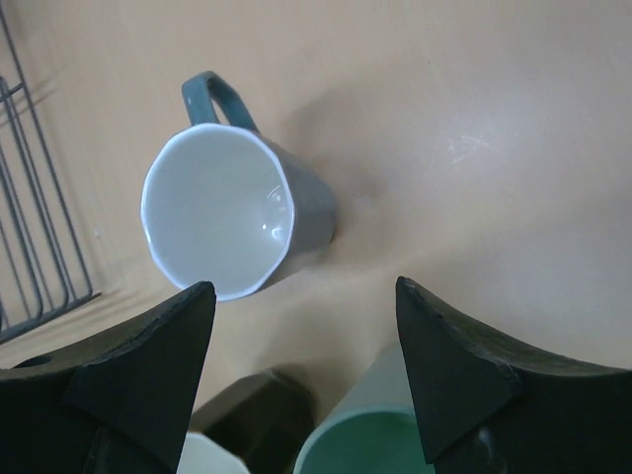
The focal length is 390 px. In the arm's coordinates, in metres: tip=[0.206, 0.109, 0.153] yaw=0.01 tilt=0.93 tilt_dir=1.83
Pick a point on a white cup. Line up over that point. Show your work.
White cup: pixel (207, 187)
Going straight down, the gripper lands at: (368, 269)
Offset right in the picture ≈ -0.074 m
Offset up in the picture ≈ 0.051 m
Picture right, in the arm's axes = (cos(yaw), sin(yaw)) = (cos(0.01), sin(0.01)) = (1.000, 0.010)
Picture up, in the arm's axes = (-sin(yaw), cos(yaw)) = (-0.010, 1.000)
Move = offset right · picture right + offset up · picture up = -0.074 · (1.000, 0.010) + 0.051 · (-0.010, 1.000) = (-0.075, 0.050) m
Goal = tip + move = (0.206, 0.109) + (-0.075, 0.050) = (0.131, 0.159) m
Distance to move = √((-0.075)² + 0.050²) = 0.090 m
Lined up before moving (within 0.02 m)? 0.090 ≥ 0.02, so no
